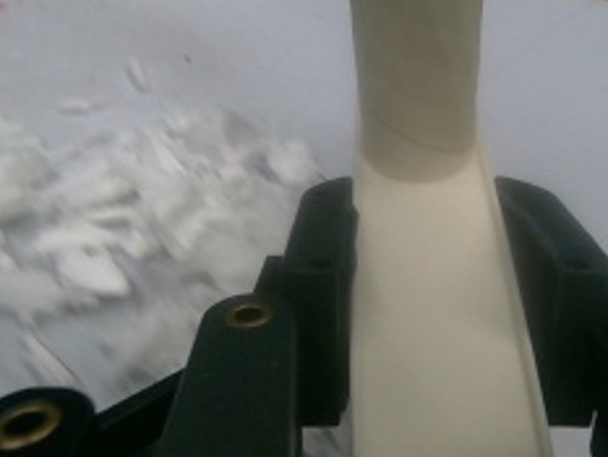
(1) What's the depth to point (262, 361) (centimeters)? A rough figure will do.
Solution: Point (262, 361) sits about 6cm away.
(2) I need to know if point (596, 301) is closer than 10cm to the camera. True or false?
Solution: True
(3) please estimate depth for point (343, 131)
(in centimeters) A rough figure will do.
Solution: Looks like 25cm.
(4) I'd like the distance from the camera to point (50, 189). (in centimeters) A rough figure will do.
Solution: I'd estimate 21cm.
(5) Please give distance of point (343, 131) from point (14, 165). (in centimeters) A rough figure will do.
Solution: It's about 12cm.
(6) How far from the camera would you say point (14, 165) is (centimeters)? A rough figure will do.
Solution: Point (14, 165) sits about 21cm away.
